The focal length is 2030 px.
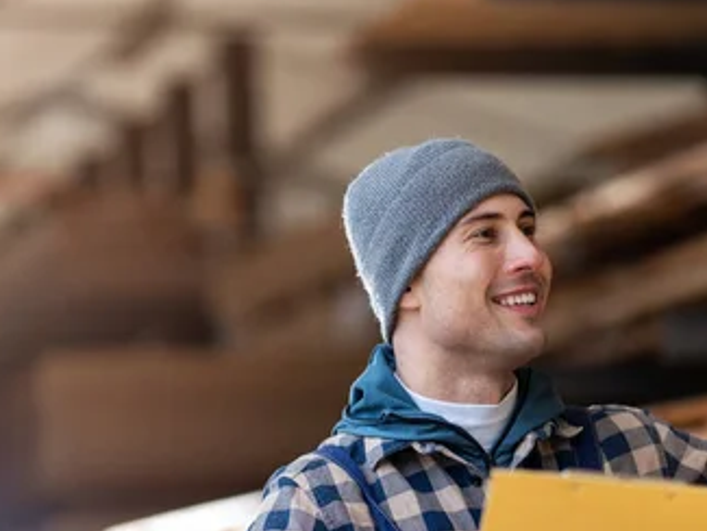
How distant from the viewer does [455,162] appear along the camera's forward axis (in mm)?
3378

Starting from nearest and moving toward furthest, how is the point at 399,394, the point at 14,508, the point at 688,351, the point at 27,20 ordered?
1. the point at 399,394
2. the point at 688,351
3. the point at 14,508
4. the point at 27,20

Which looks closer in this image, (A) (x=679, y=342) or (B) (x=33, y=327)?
(A) (x=679, y=342)

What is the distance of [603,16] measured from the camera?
788 cm

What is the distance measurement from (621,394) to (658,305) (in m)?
0.36

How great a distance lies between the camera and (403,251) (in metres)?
3.43

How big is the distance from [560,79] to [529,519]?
609 centimetres

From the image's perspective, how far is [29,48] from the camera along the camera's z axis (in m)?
11.8

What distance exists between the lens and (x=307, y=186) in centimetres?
1399

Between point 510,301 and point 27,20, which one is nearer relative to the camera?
point 510,301

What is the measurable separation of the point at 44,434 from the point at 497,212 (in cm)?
451

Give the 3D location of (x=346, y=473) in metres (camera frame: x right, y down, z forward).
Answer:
(-0.01, 0.33, 3.18)

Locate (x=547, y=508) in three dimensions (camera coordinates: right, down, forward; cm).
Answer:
(23, 29, 239)

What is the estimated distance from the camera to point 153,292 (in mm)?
9392

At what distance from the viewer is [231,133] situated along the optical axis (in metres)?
10.2

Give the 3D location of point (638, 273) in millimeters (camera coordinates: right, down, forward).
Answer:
(987, 26, 7031)

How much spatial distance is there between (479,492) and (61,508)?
467cm

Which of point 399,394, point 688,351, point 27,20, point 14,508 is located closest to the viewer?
point 399,394

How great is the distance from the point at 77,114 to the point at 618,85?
367 centimetres

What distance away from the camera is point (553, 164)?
12.4m

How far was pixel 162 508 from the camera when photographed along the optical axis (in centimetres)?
768

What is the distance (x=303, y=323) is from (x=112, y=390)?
171 cm

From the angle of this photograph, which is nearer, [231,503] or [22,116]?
[231,503]
